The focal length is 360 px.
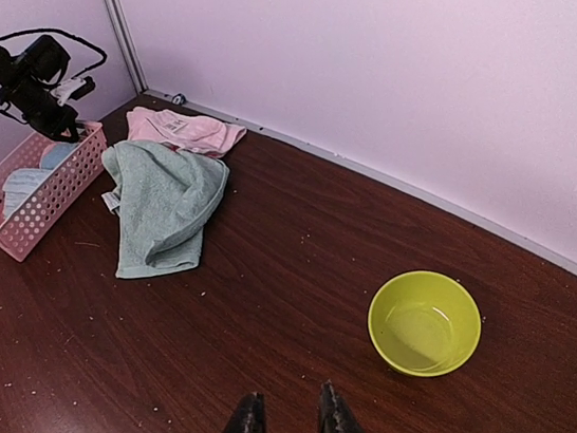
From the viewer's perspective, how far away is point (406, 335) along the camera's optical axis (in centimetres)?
34.9

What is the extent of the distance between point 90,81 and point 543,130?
2.400ft

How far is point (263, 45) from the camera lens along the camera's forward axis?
1.779 feet

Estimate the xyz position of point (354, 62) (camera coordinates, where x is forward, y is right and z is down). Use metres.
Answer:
(0.458, 0.091, -0.212)

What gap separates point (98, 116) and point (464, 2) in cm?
87.0

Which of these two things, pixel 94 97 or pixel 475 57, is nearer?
pixel 475 57

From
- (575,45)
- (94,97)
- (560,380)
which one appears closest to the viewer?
(575,45)

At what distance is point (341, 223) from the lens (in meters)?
0.477

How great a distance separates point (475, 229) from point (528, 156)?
125mm

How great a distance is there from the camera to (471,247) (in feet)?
1.392

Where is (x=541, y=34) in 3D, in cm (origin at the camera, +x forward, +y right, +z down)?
(27.4, 26.3, -18.9)

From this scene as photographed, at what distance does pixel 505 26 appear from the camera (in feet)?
0.972

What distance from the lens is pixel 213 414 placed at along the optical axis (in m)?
0.321

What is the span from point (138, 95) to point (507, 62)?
83.6cm

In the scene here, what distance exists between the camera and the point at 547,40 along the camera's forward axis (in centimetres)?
27.3

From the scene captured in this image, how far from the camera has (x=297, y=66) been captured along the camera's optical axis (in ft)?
1.732

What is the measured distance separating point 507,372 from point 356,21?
0.455m

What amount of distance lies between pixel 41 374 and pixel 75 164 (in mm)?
362

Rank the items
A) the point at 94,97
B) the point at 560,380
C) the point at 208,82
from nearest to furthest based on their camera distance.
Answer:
1. the point at 560,380
2. the point at 208,82
3. the point at 94,97

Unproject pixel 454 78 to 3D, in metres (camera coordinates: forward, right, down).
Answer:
(0.378, 0.200, -0.166)

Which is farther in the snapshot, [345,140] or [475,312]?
[345,140]

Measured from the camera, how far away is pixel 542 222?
1.322 feet

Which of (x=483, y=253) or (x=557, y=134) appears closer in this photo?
(x=557, y=134)
